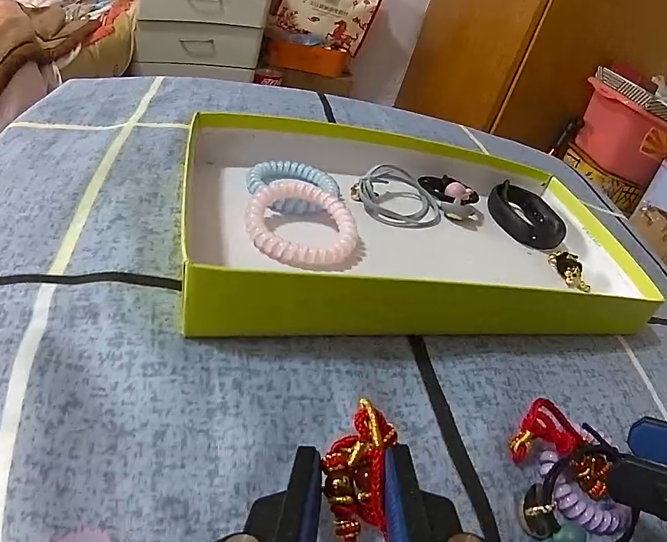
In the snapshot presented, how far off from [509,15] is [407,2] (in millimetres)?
702

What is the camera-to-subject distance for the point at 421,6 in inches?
62.14

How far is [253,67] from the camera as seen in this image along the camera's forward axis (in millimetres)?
1260

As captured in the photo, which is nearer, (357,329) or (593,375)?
(357,329)

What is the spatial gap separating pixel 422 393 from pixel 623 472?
0.085m

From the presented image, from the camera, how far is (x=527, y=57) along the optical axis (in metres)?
0.966

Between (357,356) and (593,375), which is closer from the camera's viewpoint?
(357,356)

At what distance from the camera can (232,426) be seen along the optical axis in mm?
136

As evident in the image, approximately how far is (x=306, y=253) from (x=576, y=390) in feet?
0.480

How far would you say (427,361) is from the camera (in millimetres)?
181

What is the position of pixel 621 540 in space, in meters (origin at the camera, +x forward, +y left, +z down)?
(0.123, -0.113, 0.100)

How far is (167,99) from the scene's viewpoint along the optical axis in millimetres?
336

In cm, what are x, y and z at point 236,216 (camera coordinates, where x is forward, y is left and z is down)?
(22.4, 4.9, -2.8)

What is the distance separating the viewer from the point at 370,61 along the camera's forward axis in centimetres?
171.8

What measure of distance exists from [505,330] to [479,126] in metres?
1.084

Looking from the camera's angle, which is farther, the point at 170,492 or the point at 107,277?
the point at 107,277

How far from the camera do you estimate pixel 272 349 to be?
0.164 meters
